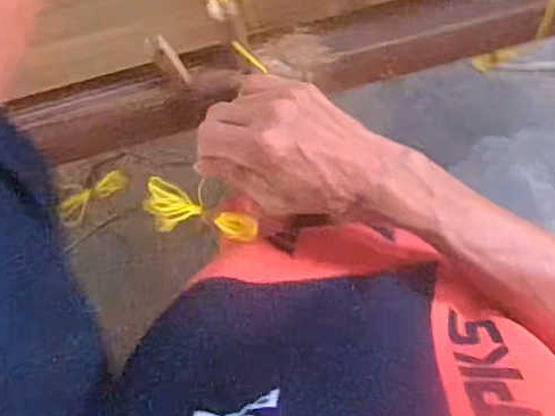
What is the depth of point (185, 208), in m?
0.390
